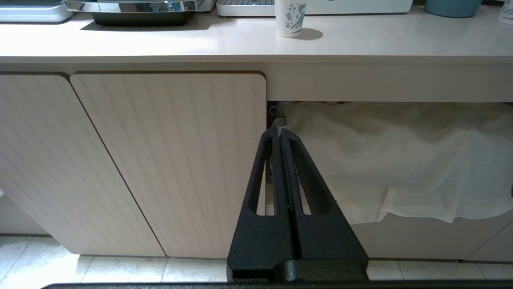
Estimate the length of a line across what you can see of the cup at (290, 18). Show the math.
Physical size ≈ 5.5 cm
Opposite edges: (276, 18), (303, 18)
Size in the image = 303 − 276 = 27 px
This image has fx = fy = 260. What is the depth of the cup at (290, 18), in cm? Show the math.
Depth = focal length × physical size ÷ size in the image = 260 × 5.5 ÷ 27 = 53.0 cm
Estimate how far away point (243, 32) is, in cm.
57.7
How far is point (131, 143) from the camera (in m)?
0.641
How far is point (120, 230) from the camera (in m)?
0.938
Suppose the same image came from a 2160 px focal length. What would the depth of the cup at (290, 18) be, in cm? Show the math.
Depth = focal length × physical size ÷ size in the image = 2160 × 5.5 ÷ 27 = 440.0 cm
